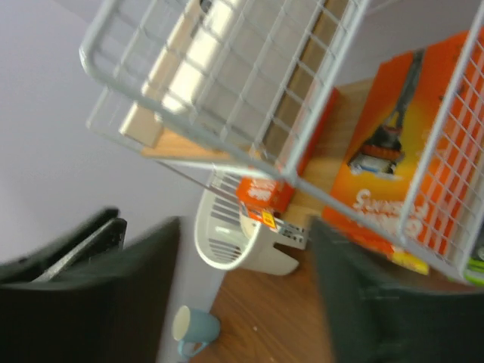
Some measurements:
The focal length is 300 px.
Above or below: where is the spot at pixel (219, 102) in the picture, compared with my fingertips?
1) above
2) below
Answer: 1)
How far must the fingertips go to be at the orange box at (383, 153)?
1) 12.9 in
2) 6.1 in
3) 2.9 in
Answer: 2)
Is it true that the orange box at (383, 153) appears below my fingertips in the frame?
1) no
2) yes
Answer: 1)
